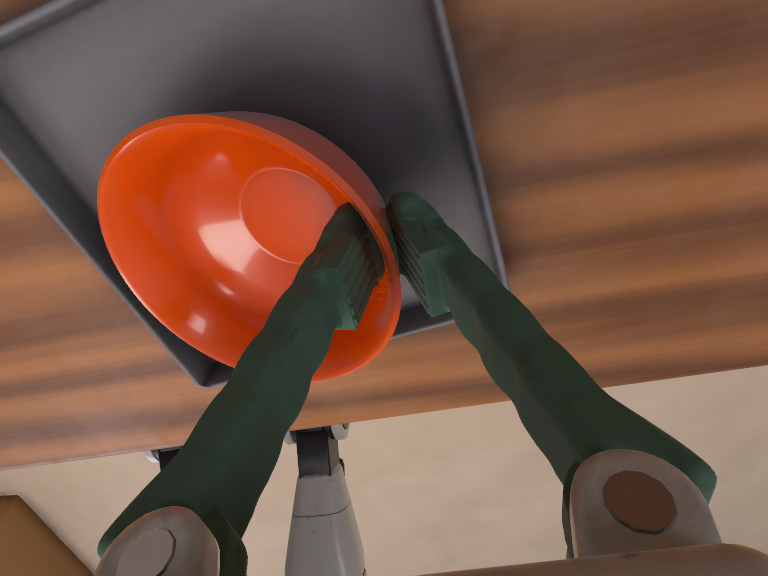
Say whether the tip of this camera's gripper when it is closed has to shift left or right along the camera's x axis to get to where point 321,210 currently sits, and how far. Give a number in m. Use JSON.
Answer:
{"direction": "left", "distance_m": 0.027}

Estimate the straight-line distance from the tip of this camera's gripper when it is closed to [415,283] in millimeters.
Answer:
32

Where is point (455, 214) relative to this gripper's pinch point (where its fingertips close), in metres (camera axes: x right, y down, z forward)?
(0.034, -0.014, 0.042)

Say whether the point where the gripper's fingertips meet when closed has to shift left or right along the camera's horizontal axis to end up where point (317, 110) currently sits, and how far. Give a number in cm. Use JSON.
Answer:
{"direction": "left", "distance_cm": 2.8}

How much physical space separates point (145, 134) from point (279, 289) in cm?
9.8

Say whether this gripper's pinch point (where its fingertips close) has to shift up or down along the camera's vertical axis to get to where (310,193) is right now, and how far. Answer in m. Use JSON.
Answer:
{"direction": "up", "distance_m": 0.019}

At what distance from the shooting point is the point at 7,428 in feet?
1.028

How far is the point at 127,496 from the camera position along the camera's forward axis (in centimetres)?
169.2

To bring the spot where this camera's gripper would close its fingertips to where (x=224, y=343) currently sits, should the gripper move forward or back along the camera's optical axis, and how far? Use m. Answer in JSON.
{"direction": "forward", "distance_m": 0.035}

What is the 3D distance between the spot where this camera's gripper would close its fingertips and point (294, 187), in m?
0.048

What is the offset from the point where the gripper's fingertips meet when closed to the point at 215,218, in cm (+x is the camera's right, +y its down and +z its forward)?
(-7.7, -1.1, 3.1)

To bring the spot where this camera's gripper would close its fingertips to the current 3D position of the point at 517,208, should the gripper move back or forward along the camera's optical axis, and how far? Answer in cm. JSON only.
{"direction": "forward", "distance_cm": 4.5}

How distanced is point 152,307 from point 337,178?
11.4cm

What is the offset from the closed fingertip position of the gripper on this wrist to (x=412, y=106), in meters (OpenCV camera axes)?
(0.012, -0.055, 0.014)

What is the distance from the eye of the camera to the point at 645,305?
0.256 meters

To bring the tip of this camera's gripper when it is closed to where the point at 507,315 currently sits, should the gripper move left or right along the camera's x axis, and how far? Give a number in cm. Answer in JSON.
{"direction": "right", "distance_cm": 2.9}

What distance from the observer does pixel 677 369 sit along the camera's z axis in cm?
28.6

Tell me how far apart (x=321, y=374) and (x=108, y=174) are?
111mm

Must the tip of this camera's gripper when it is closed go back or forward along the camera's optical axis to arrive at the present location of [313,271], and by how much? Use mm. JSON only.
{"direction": "back", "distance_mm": 36}

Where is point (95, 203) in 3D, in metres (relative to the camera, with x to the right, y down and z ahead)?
(-0.136, -0.040, 0.213)
